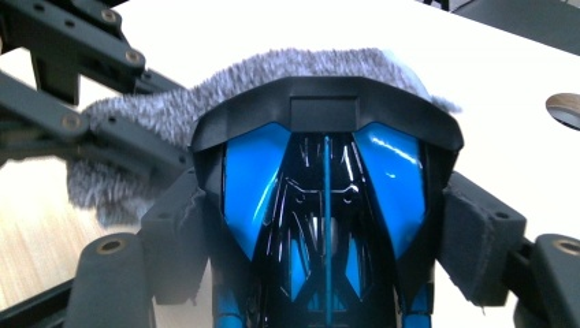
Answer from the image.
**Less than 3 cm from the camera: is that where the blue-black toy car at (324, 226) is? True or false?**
False

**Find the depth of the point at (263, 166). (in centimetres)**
7.6 cm

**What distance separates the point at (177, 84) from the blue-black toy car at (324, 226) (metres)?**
0.087 m

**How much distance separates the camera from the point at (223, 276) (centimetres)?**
7.9 cm

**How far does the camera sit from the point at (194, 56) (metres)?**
0.356 m

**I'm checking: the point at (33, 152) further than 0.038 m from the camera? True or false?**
True

